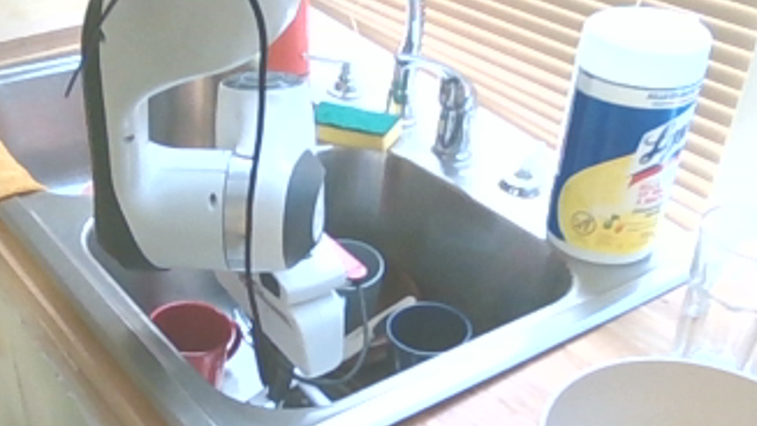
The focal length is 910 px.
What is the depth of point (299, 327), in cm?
78.9
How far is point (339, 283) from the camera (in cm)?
79.3
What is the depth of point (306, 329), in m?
0.79
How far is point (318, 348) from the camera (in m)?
0.81
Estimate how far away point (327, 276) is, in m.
0.79
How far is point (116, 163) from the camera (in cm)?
71.3
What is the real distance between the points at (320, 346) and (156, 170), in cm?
21.6
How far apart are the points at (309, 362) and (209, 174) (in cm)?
20.5
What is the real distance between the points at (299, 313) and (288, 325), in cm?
4.0
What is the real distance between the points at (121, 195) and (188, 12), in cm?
20.3
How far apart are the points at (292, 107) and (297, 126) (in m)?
0.02
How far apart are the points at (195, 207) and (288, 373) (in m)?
0.29
